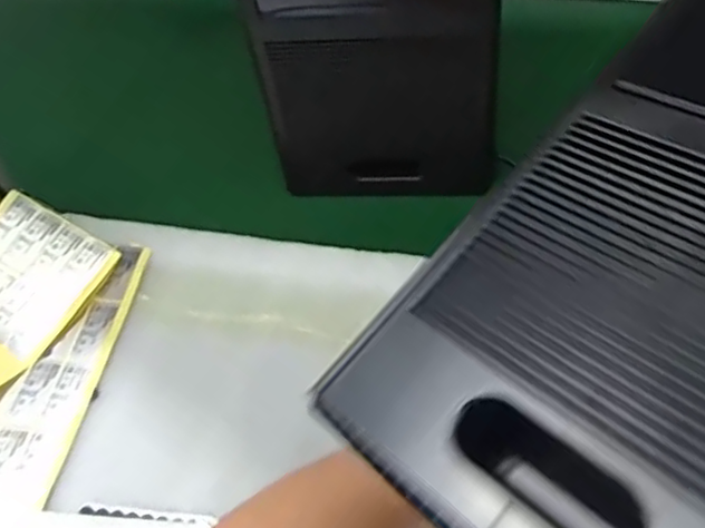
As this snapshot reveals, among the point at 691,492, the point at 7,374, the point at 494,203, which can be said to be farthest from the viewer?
the point at 7,374

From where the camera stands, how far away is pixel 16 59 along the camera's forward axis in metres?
0.943

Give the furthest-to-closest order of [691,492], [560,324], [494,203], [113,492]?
[113,492] > [494,203] > [560,324] > [691,492]

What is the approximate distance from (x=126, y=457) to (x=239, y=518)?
0.554ft

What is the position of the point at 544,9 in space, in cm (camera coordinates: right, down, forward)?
(23.3, -30.9, 87.1)

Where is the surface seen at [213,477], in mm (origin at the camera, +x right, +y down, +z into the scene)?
(-101, 156, 553)

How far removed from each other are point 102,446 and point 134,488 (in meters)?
0.040

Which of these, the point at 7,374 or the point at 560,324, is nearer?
the point at 560,324

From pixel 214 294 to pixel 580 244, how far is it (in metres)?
0.381

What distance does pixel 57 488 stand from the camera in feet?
1.757

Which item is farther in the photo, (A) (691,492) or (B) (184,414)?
(B) (184,414)

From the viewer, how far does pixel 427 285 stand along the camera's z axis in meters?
0.302

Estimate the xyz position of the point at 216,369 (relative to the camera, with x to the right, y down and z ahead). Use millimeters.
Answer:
(-105, 82, 586)

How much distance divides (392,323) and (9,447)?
38.9 centimetres

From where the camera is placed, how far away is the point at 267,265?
621 mm

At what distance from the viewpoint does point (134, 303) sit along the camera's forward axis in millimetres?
625

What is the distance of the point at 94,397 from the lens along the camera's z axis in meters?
0.576

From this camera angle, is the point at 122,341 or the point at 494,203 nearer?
the point at 494,203

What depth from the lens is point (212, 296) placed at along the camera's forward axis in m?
0.608

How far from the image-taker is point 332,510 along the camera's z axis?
0.409 metres

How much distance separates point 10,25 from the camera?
91.4cm

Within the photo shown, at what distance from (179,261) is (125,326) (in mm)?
71

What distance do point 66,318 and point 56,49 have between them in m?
0.489
